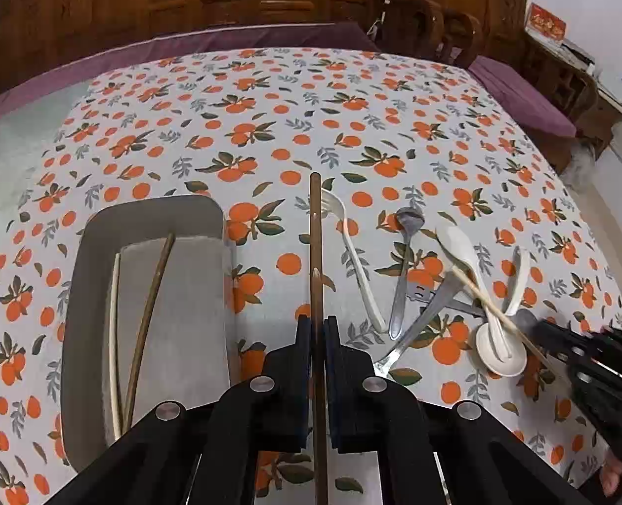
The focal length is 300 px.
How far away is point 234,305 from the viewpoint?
235mm

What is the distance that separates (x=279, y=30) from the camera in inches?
33.76

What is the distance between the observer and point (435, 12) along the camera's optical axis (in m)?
0.530

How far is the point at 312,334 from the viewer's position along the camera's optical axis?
0.387 ft

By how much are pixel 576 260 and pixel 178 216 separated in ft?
1.561

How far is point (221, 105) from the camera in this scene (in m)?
0.382

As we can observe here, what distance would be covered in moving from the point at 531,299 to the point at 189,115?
48.2cm

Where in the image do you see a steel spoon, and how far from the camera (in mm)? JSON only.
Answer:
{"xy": [405, 259], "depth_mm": 266}

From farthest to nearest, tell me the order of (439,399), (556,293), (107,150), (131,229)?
1. (107,150)
2. (556,293)
3. (131,229)
4. (439,399)

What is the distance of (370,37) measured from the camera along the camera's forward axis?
0.884 m

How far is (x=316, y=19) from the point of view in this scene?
0.931 m

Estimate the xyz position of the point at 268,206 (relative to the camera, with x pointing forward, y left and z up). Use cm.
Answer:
(29.1, 4.2, 4.5)

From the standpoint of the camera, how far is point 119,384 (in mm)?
186

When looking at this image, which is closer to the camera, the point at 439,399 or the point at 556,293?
the point at 439,399

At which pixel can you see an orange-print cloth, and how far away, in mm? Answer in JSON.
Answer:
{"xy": [294, 111], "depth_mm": 382}

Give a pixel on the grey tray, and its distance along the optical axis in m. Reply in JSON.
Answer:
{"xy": [71, 309], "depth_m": 0.166}

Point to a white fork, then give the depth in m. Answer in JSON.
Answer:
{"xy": [358, 259], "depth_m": 0.265}

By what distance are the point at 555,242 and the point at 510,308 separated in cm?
16.9

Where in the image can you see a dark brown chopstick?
(316, 250)

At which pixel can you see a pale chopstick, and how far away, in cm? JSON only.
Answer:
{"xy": [113, 333], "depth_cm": 20.5}

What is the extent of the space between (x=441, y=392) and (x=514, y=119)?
0.916 meters

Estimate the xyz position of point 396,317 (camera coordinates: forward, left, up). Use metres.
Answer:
(0.241, -0.070, -0.054)

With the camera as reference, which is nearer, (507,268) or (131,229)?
(131,229)
